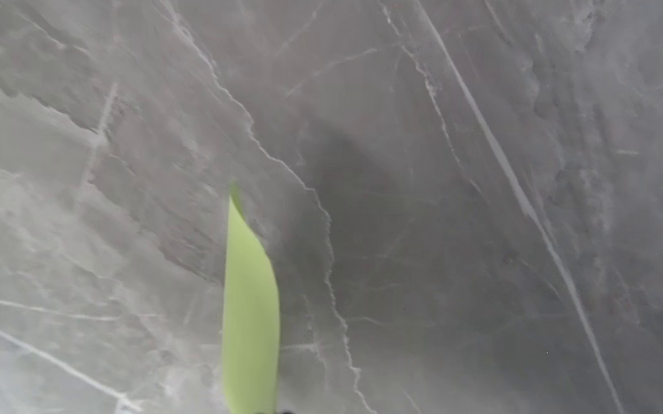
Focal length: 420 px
The estimated depth of the point at x=306, y=243 from the camera is 182 mm.
The distance from the point at x=289, y=204 to the point at x=618, y=324 is 174 mm.
The photo places the point at x=431, y=349 at a depth of 198 mm.
In this image, the depth of the point at x=289, y=204 is roughly 180 mm.
The camera's distance to the point at x=564, y=400 is greater than its distance to the point at x=350, y=411 by 37 mm.
